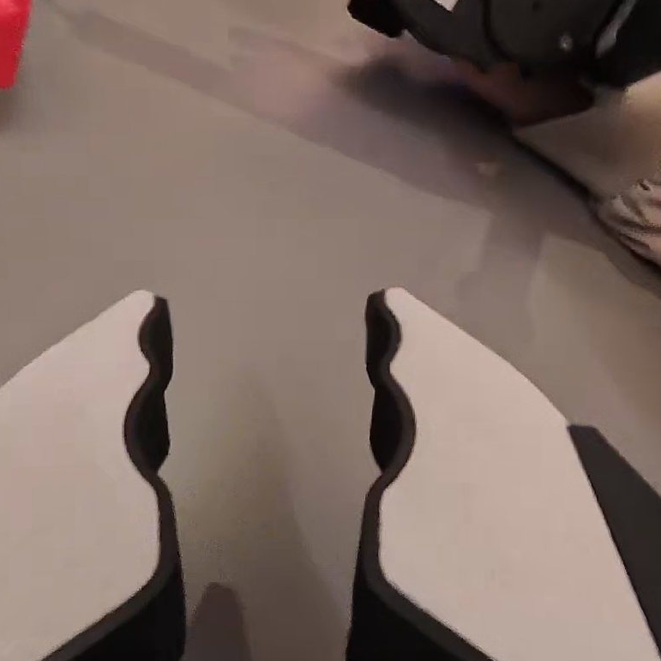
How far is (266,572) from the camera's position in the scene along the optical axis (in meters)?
0.179

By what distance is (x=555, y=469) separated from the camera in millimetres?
87

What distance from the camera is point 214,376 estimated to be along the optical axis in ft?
0.684

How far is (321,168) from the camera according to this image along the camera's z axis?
29.7 centimetres

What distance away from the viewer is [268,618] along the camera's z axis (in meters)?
0.172

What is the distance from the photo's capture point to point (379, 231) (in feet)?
0.947
